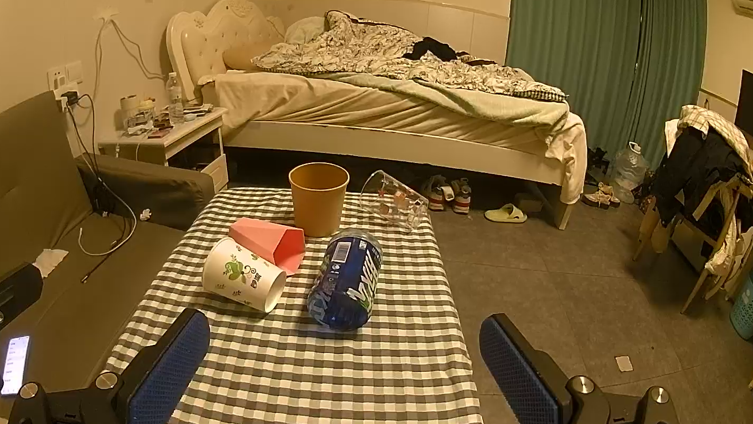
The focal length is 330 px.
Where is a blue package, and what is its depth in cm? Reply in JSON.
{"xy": [341, 294], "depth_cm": 31.5}
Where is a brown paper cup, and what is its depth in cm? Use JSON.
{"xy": [318, 201], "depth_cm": 45.6}
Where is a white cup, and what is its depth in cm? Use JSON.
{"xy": [236, 273], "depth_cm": 33.8}
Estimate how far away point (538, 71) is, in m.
2.366
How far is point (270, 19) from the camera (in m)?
2.224
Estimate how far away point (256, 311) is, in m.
0.363
